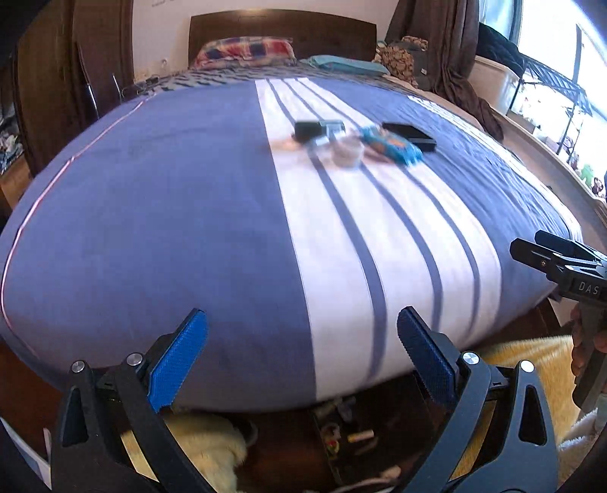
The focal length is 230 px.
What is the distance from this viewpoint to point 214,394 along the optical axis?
0.137 m

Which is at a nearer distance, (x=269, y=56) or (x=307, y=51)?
(x=269, y=56)

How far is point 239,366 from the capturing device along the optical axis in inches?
5.22

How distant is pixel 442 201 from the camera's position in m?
0.217

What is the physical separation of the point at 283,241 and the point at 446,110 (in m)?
1.151

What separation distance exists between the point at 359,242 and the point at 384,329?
6.6 centimetres

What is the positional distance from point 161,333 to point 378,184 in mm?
232

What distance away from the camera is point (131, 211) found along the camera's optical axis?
178 mm

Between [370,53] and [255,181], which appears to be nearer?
[255,181]

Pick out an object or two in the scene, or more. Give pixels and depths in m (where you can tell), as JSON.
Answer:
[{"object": "yellow fluffy rug", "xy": [554, 377]}, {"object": "dark green packet", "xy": [311, 129], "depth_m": 0.261}, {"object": "blue snack wrapper", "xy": [393, 146], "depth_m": 0.271}, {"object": "flat black box", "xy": [410, 135], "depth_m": 0.305}, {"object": "clear plastic cup", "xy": [347, 152]}]

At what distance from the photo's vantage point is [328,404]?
0.462 metres

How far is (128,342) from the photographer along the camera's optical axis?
11.4 cm

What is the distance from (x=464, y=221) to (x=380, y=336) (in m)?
0.151

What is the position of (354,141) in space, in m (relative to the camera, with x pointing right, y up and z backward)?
(0.059, 0.121, -0.251)

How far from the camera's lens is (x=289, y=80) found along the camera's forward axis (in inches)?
26.80

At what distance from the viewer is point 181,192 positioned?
0.655 feet

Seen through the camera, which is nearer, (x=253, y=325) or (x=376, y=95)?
(x=253, y=325)

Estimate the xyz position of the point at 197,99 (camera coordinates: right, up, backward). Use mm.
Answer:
(-279, 383, -480)
